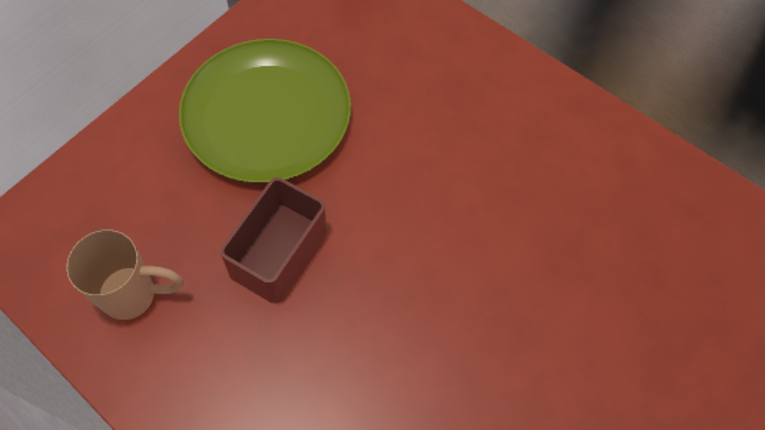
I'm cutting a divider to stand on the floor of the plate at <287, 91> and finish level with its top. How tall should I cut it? Approx. 0.8 inches.
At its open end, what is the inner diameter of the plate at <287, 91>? Approx. 8.4 inches.
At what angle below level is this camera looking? Approx. 64°.
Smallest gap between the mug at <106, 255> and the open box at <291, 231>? Approx. 1.9 inches.
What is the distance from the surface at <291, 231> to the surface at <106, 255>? Approx. 8.4 inches.
